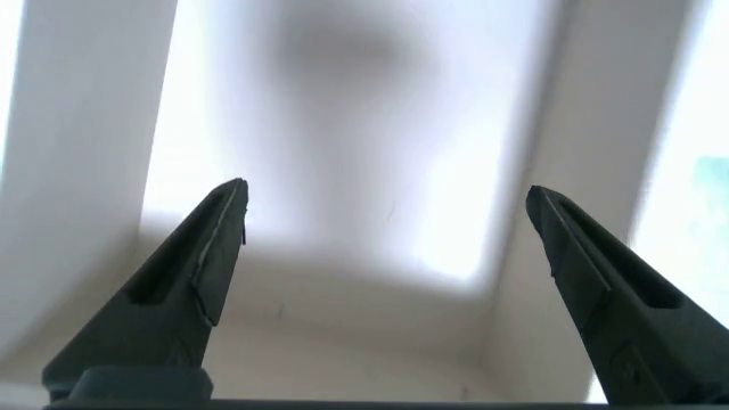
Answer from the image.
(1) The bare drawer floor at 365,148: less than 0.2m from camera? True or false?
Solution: false
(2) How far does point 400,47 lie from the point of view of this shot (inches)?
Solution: approx. 12.1in
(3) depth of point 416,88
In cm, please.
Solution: approx. 31.6cm
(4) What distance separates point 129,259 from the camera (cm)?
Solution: approx. 31.6cm
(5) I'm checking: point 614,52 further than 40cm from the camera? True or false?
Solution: false
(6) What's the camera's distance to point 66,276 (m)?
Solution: approx. 0.245m
